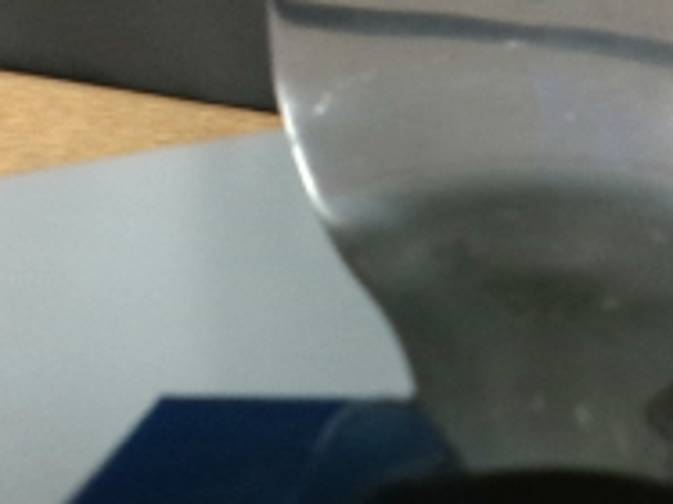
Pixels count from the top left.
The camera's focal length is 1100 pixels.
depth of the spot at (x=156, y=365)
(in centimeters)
17 centimeters

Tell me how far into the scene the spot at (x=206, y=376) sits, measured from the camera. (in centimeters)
17 centimeters

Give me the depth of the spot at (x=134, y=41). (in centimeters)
47 centimeters

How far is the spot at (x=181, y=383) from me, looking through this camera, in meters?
0.17 meters

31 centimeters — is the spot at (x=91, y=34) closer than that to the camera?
no

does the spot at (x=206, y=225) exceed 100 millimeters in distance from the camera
yes

